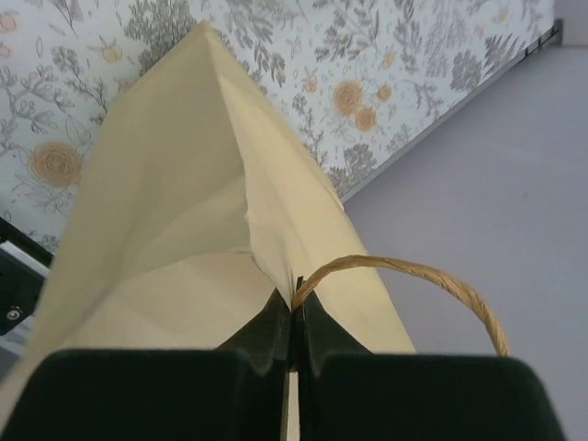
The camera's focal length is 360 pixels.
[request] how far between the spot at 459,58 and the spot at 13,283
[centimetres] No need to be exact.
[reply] 58
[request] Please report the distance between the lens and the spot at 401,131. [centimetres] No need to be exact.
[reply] 49
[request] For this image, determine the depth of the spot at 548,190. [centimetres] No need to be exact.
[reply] 39
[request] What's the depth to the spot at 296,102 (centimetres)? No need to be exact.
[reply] 39
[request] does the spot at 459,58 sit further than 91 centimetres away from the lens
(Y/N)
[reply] N
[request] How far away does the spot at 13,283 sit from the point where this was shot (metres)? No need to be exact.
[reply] 0.34
